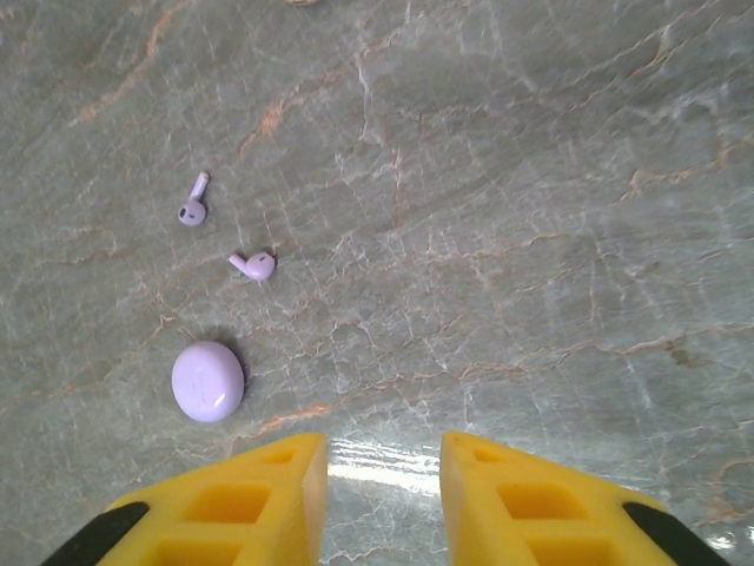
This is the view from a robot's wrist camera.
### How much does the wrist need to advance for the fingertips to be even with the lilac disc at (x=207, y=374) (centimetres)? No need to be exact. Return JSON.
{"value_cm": 15}

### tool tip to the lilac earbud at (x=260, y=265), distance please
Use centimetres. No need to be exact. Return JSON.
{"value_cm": 19}

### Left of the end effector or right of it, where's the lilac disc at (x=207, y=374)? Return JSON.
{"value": "left"}

